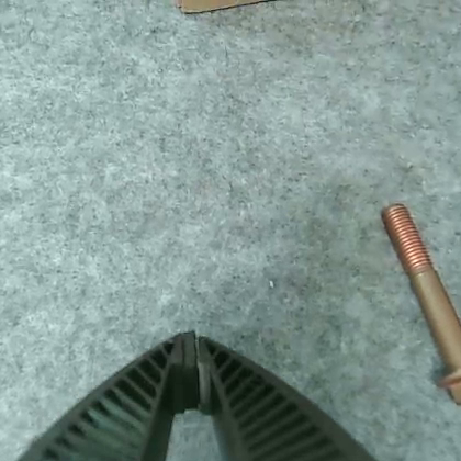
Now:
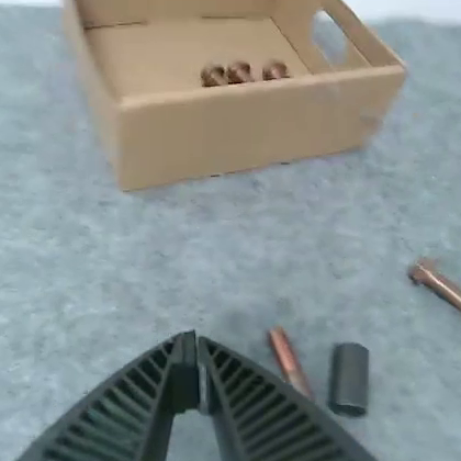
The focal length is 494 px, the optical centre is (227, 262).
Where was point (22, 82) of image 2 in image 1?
out of view
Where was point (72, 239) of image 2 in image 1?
[116, 78]
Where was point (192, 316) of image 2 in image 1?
[279, 185]
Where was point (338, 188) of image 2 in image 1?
out of view
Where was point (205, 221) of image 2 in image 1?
[297, 57]
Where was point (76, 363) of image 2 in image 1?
[123, 242]
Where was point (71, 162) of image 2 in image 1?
out of view
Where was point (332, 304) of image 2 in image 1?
out of view
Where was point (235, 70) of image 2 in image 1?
out of view
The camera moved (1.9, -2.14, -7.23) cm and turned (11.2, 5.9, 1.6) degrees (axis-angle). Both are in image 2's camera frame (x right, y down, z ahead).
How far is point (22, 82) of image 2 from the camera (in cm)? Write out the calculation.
In image 1: out of view, so can't triangulate
Estimated depth ≈ 36.0 cm
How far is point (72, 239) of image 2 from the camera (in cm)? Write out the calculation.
In image 1: (116, 78)
Lens distortion: small
Without the rotation = (116, 78) rotated by (-11.2, -5.9, -1.6) degrees = (64, 182)
Disparity in y = 182 - 239 = -57 px
Pixels from centre = 182 - 262 = -80 px
Depth = (focal length · move down - pixels from centre · move ahead) / disparity = (494 · (-2.14) - (-80) · (-7.23)) / (-57) = (-1057.16 - 578.4) / (-57) = -1635.56 / (-57) = 28.7 cm
